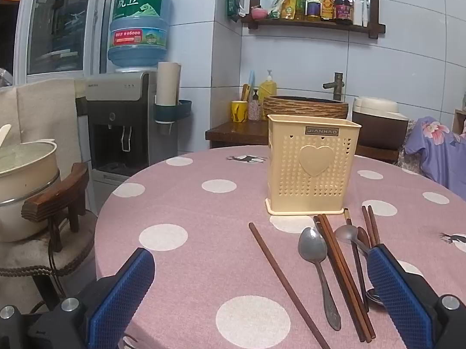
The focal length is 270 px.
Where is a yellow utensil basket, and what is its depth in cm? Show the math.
Position in the image: (311, 151)
Edges: (269, 164), (351, 166)
Span in the image = sqrt((351 - 269)^2 + (166 - 164)^2) = 82 px
Real span: about 13.1 cm
Depth = focal length * real span / span in the image = 270 * 13.1 / 82 = 43.1 cm
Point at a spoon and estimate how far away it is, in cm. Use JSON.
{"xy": [311, 244], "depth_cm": 32.3}
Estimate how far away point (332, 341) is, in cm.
19.8
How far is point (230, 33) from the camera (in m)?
1.177
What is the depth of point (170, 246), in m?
0.325
